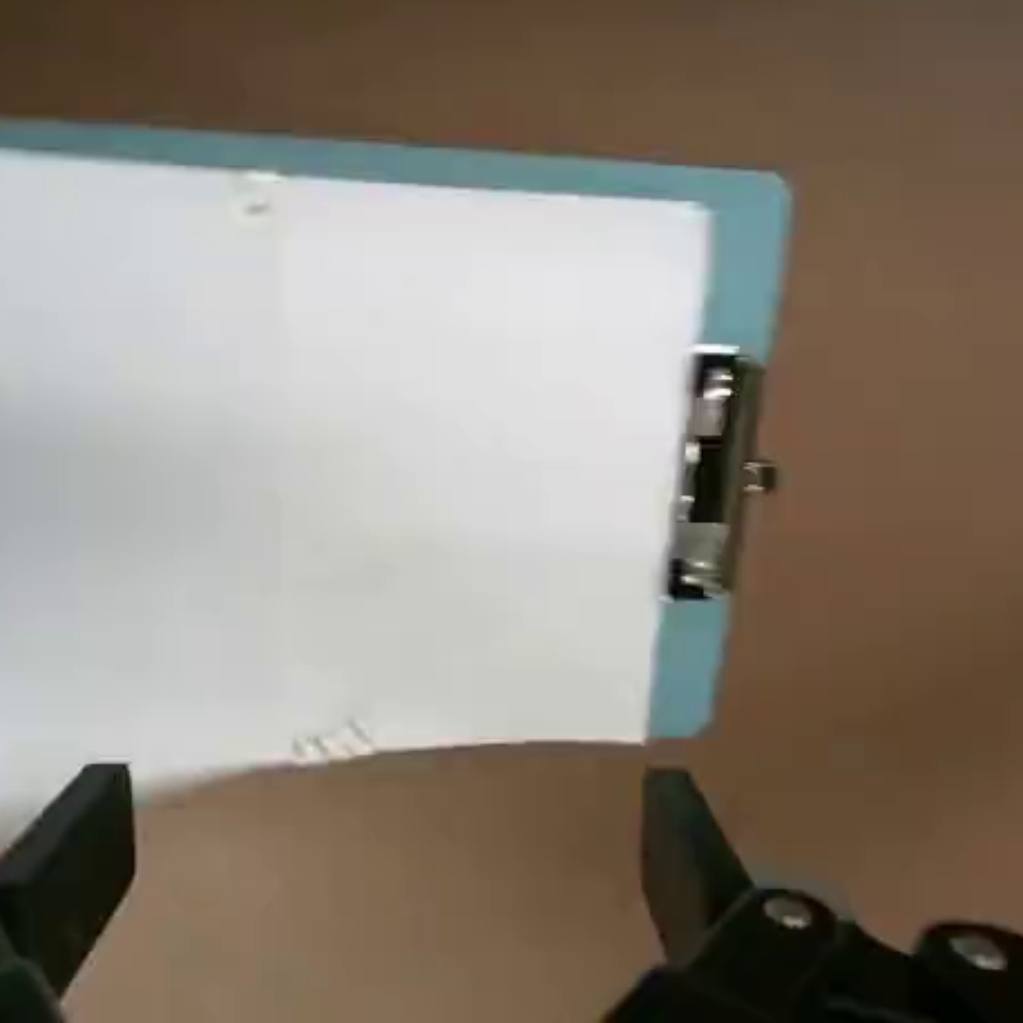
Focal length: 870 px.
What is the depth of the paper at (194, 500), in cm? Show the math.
Actual size ~ 22.9 cm
Edges: (175, 784), (216, 173)
Size in the image = sqrt((216 - 175)**2 + (784 - 173)**2) = 612 px
Distance = focal length * actual size / size in the image = 870 * 22.9 / 612 = 32.6 cm
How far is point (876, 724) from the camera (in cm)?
36.3
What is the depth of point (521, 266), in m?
0.301
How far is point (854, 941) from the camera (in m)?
0.095
